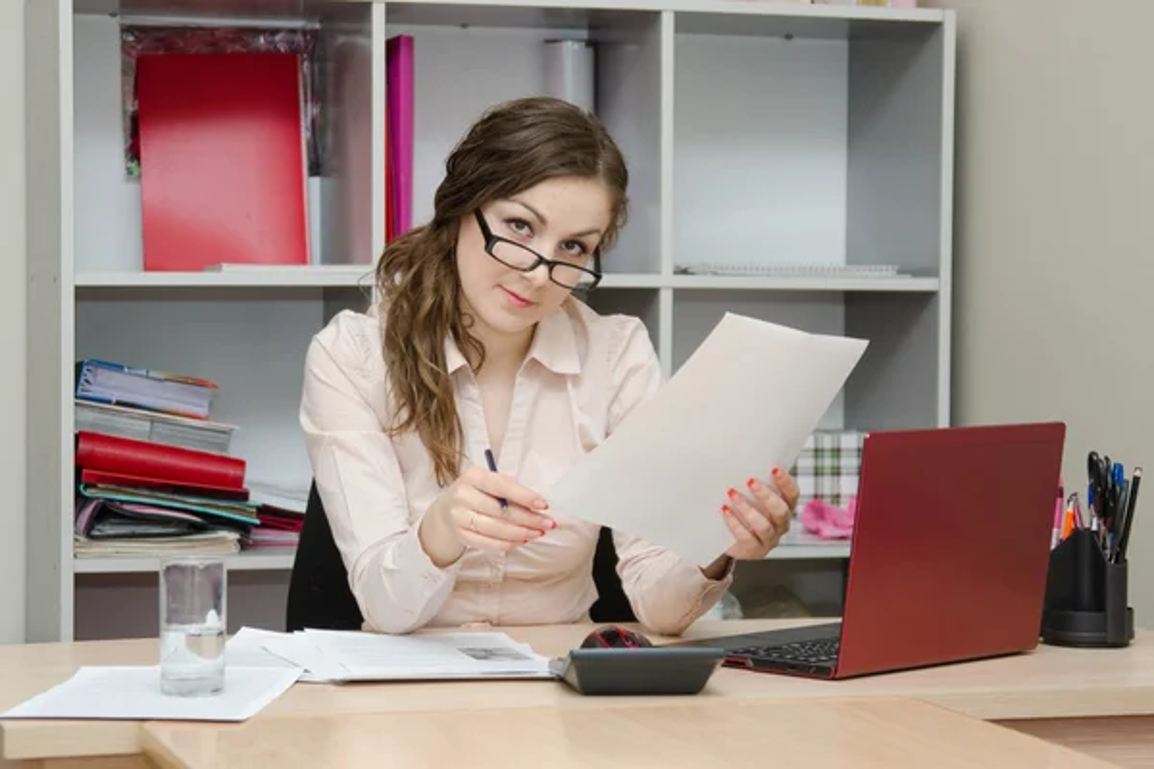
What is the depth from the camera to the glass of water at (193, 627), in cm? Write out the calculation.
Edge pixels: (194, 559), (194, 695)
Physical size across the view ≈ 10.5 cm
Size in pixels = 695 - 559 = 136 px
Focal length ≈ 2580 px
Distance from the camera = focal length × physical size / size in pixels = 2580 × 10.5 / 136 = 199.2 cm
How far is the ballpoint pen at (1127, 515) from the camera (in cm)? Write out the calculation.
Edge pixels: (1137, 466), (1118, 563)
Physical size across the view ≈ 8.8 cm
Size in pixels = √((1137 - 1118)² + (563 - 466)²) = 99 px
Distance from the camera = focal length × physical size / size in pixels = 2580 × 8.8 / 99 = 229.3 cm
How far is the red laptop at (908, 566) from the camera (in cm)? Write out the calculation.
Edge pixels: (695, 642), (1040, 620)
Physical size across the view ≈ 29.2 cm
Size in pixels = √((1040 - 695)² + (642 - 620)²) = 346 px
Distance from the camera = focal length × physical size / size in pixels = 2580 × 29.2 / 346 = 217.7 cm
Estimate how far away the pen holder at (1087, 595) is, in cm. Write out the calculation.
Edge pixels: (1087, 528), (1087, 647)
Physical size across the view ≈ 10.7 cm
Size in pixels = 647 - 528 = 119 px
Distance from the camera = focal length × physical size / size in pixels = 2580 × 10.7 / 119 = 232.0 cm
